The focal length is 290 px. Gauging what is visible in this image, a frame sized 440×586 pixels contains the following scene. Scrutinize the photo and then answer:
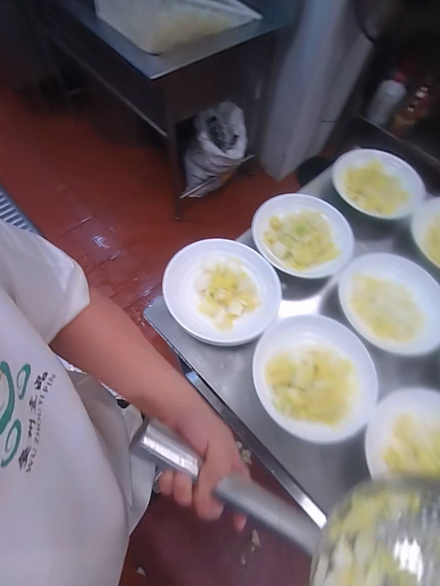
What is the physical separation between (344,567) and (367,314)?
418mm

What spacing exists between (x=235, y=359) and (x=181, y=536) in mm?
925

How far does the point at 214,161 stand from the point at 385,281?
45.72 inches

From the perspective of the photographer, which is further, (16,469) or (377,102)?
(377,102)

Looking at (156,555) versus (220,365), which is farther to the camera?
(156,555)

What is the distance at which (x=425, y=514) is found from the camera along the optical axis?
35.9cm

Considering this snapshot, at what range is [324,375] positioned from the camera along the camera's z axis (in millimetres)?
519

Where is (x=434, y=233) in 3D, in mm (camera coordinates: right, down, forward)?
(506, -140, 682)

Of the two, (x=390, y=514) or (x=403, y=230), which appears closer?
(x=390, y=514)

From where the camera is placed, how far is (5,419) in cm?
18.6

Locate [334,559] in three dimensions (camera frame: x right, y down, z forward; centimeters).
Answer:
(13.2, 30.9, 32.6)

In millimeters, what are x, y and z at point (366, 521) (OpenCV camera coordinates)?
(178, 278, 344)

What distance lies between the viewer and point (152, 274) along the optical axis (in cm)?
167.2

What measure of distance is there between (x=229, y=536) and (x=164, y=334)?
96.0cm

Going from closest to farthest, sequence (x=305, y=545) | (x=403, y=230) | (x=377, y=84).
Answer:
1. (x=305, y=545)
2. (x=403, y=230)
3. (x=377, y=84)

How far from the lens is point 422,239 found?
2.250ft

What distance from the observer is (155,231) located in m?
1.675

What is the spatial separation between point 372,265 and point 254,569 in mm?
1114

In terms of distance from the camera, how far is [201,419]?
1.087 feet

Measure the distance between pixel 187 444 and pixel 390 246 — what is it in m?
0.670

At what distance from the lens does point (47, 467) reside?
208mm

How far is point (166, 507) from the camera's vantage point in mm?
1102

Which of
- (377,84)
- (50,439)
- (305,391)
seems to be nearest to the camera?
(50,439)
